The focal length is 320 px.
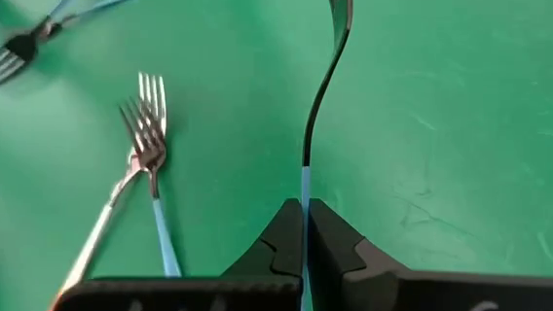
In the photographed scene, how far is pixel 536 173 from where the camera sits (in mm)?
162

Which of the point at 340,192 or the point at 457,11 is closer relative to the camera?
the point at 340,192

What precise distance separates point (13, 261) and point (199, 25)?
229 mm

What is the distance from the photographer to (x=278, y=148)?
20.3cm

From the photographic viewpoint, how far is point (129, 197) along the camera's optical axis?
0.701ft

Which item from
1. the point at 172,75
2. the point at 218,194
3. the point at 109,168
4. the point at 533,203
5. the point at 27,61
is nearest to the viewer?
the point at 533,203

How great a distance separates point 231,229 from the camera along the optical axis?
187 mm

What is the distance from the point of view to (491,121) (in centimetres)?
17.8

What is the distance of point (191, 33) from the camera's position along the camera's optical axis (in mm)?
269

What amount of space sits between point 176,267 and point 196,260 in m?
0.01

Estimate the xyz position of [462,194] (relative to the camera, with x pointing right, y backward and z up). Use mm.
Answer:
(97, -166, -21)

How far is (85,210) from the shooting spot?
219 millimetres

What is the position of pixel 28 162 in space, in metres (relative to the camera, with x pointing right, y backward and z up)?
(-0.205, -0.253, -0.006)

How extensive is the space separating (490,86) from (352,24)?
0.325 feet

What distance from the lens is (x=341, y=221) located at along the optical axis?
0.09 meters

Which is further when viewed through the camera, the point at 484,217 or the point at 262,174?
the point at 262,174

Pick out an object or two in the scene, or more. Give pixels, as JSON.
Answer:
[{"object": "blue fork", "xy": [328, 77]}]

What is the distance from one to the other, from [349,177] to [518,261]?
3.44 inches
